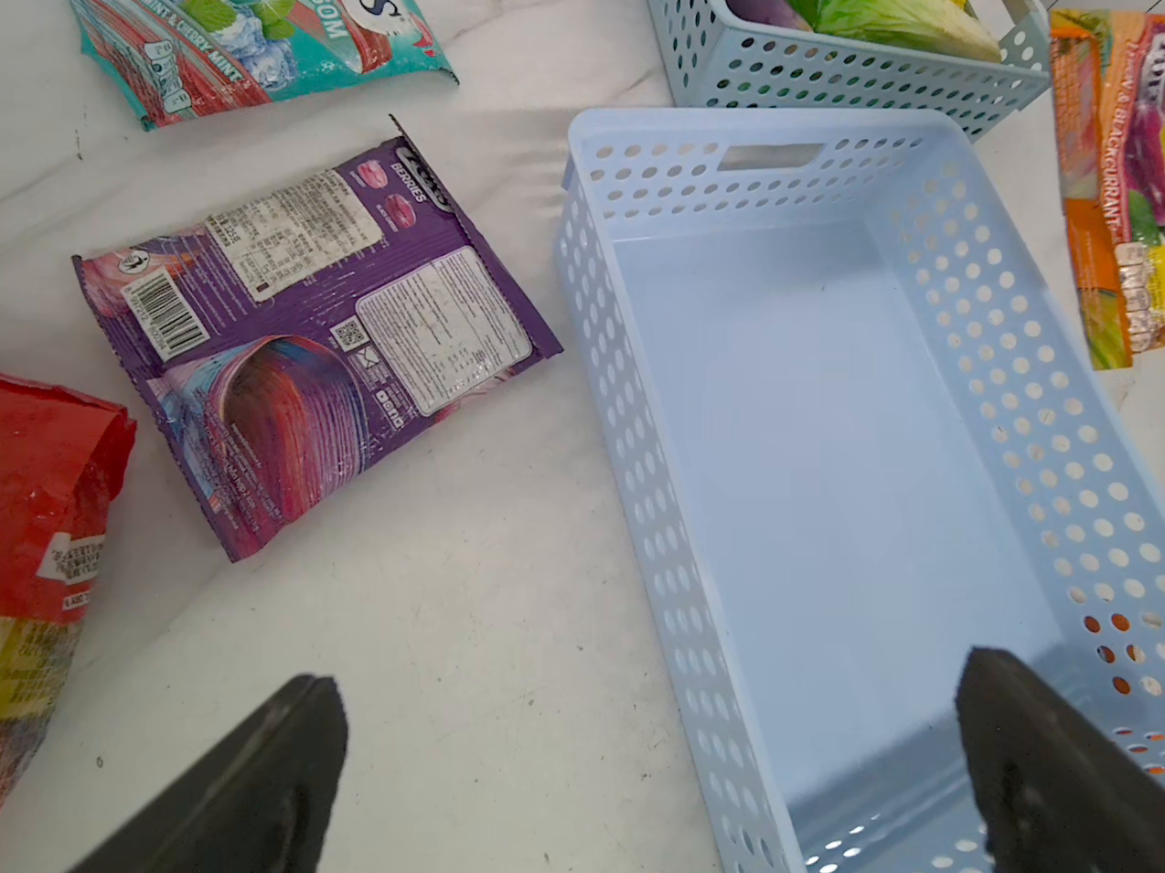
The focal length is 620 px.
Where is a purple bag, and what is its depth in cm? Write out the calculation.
Position in the image: (307, 326)
Opposite edges: (245, 204), (393, 449)
Size in pixels = √((393 − 245)² + (449 − 204)²) = 286 px
Physical size ≈ 12.1 cm
Depth = focal length × physical size / size in pixels = 620 × 12.1 / 286 = 26.2 cm
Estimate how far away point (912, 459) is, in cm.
36.2
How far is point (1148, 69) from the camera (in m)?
0.24
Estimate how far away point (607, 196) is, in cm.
30.8
